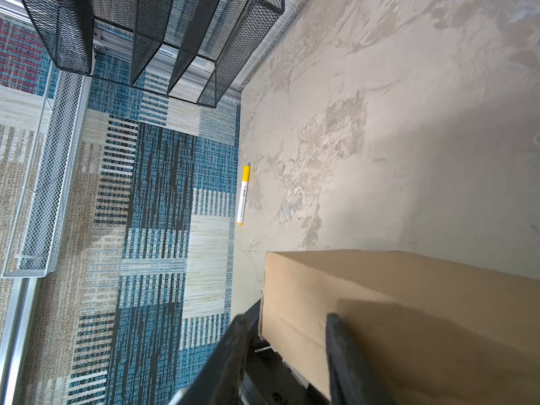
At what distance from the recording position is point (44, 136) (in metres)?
0.520

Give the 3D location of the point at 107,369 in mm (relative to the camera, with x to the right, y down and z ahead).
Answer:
(-359, 347, 538)

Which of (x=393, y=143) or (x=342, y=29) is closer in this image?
(x=393, y=143)

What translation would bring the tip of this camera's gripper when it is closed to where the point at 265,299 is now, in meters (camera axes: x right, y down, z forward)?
(-0.010, 0.005, 0.044)

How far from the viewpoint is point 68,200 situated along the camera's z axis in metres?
0.508

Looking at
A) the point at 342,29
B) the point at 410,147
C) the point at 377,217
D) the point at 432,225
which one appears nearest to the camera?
the point at 432,225

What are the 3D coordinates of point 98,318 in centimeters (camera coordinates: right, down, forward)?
(-38.0, 24.1, 53.9)

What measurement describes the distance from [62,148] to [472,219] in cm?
70.5

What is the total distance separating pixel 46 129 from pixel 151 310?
441 millimetres

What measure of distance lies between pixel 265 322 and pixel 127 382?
0.615 meters

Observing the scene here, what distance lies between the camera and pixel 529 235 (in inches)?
5.68

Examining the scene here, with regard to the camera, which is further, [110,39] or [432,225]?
[110,39]

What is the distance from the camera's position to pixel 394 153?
0.783ft

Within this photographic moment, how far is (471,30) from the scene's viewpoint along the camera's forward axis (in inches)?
7.24

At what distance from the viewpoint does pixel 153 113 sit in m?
0.635

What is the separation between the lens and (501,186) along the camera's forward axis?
159 mm

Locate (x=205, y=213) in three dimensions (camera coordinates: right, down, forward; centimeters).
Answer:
(-18.3, 2.9, 67.1)

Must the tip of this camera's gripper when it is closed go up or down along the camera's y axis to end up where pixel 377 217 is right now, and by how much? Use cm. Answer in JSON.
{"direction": "up", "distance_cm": 3.4}

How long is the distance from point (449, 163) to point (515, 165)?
4.3 centimetres

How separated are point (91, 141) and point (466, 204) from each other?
712 millimetres

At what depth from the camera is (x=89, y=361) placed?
0.524m

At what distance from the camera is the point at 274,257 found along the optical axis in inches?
5.27

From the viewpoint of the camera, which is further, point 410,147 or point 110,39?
point 110,39

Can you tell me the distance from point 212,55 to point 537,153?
63.9 cm

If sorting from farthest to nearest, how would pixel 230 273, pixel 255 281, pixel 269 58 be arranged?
pixel 230 273, pixel 269 58, pixel 255 281

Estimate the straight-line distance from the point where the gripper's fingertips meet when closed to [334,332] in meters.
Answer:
0.022

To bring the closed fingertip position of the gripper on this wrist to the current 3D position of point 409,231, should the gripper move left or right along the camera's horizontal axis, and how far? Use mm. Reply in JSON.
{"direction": "right", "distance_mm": 132}
